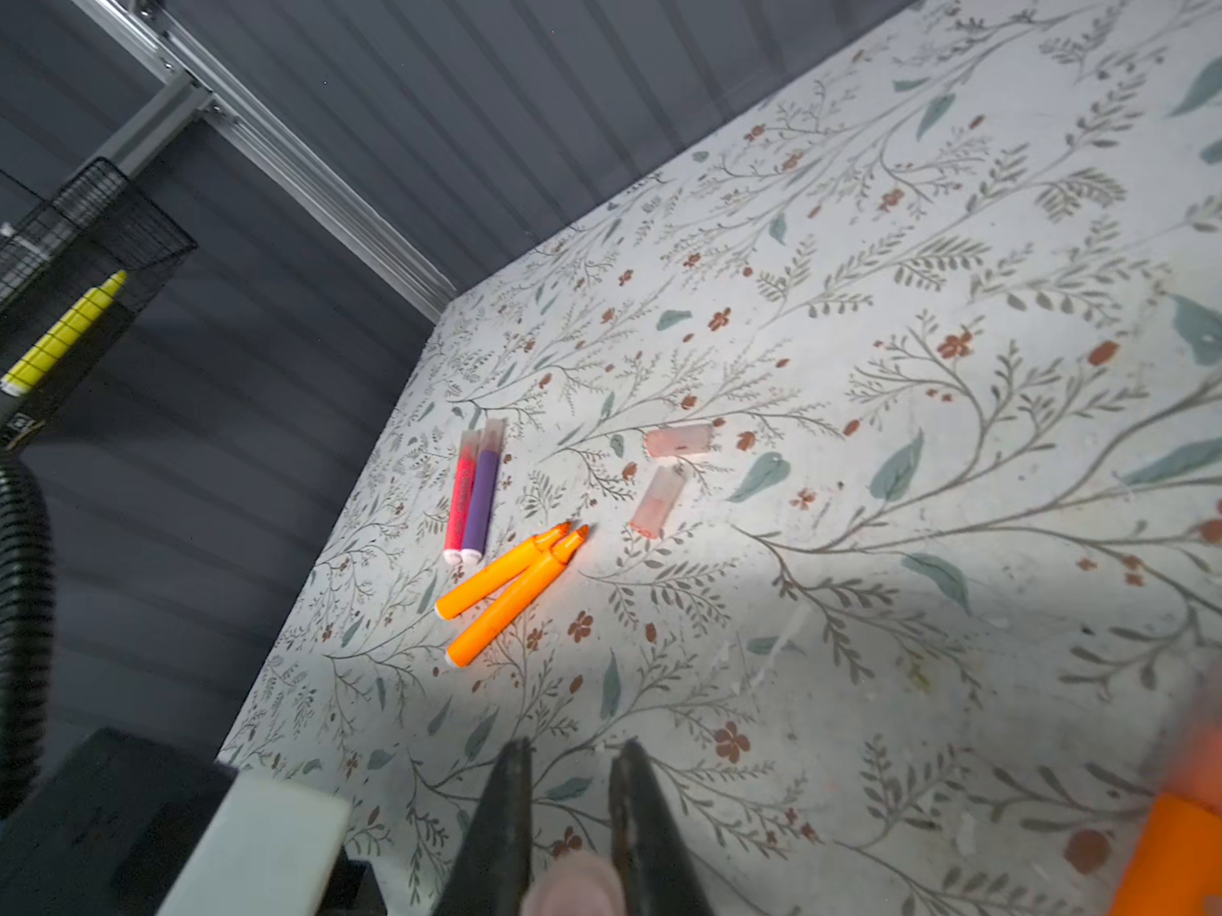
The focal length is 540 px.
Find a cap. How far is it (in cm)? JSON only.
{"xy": [572, 909], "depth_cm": 6.0}
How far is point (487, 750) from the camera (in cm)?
29.7
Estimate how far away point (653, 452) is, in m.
0.316
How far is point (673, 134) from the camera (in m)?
0.550
